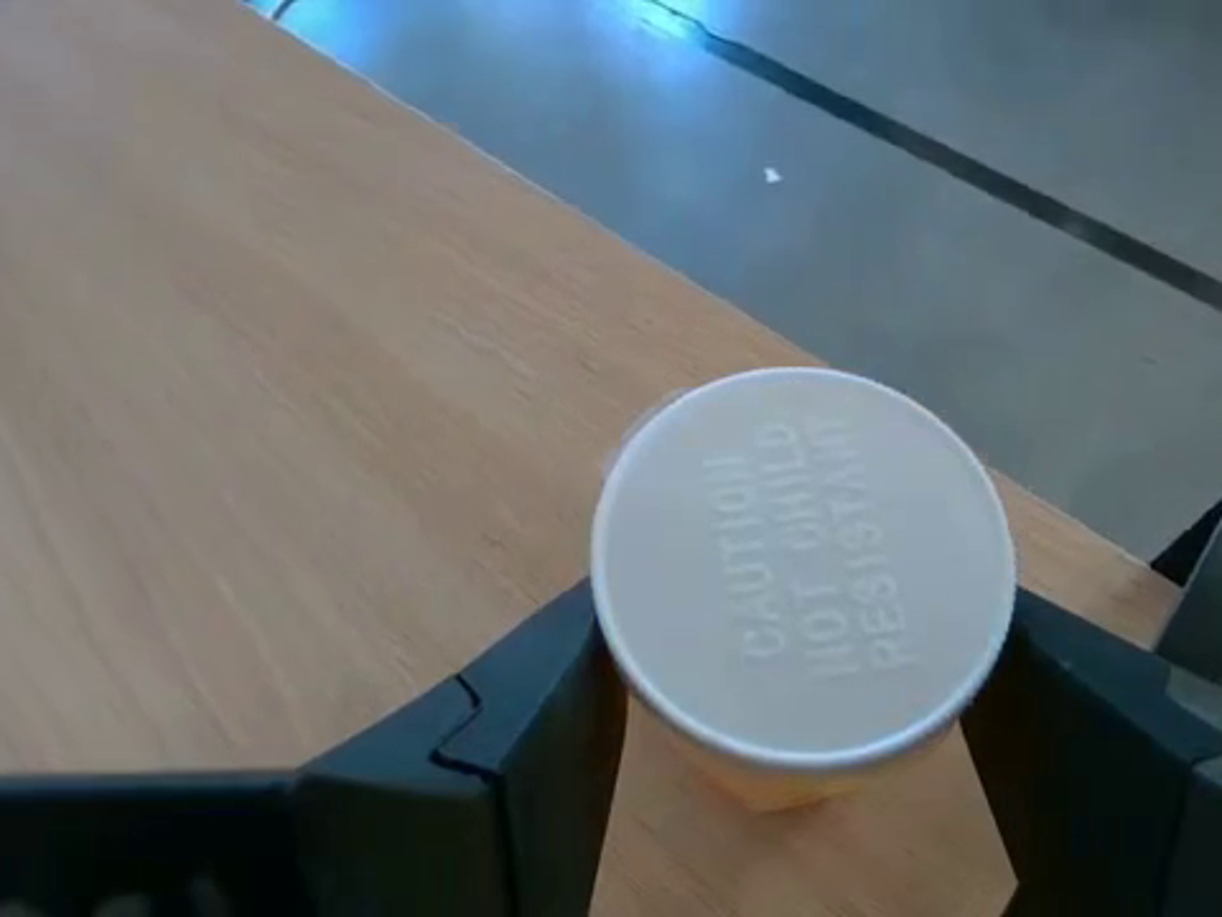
### how wide the orange bottle is?
4.3 centimeters

### How far away does the orange bottle sit from the point where this was shot?
8.1 centimeters

